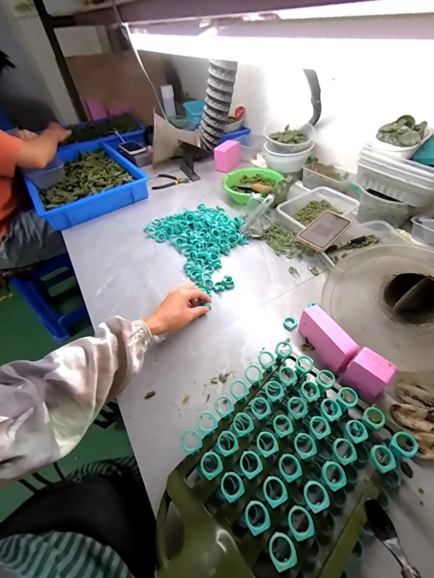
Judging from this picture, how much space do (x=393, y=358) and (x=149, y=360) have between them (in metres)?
0.439

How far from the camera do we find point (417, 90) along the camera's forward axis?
71.0 cm

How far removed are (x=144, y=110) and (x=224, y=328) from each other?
1.517 m

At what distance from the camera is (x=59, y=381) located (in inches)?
13.54

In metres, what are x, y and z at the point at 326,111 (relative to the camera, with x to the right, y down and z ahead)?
(0.367, -0.596, 0.847)

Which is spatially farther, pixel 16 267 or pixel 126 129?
pixel 126 129

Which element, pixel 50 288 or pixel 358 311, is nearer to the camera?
pixel 358 311

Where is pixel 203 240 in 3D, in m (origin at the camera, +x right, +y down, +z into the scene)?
(-0.038, -0.138, 0.715)

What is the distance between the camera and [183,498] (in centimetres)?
31.8

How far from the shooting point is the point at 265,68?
1020 mm

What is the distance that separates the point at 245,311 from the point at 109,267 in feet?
1.324

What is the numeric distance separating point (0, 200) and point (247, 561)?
1.291m

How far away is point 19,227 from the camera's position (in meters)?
1.039

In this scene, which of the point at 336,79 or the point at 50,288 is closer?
the point at 336,79

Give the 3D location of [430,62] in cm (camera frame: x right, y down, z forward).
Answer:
(56.4, -59.7, 66.6)

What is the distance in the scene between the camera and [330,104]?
0.831m

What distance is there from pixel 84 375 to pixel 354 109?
104.9 cm

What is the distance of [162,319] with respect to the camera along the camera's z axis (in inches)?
18.25

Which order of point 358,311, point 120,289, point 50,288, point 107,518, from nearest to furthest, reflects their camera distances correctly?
point 107,518, point 358,311, point 120,289, point 50,288

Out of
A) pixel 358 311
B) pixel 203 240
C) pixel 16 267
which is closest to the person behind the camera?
pixel 358 311

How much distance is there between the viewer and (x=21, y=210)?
104.0cm

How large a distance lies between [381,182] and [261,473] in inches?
28.54

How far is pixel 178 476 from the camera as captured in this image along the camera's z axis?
33.4cm
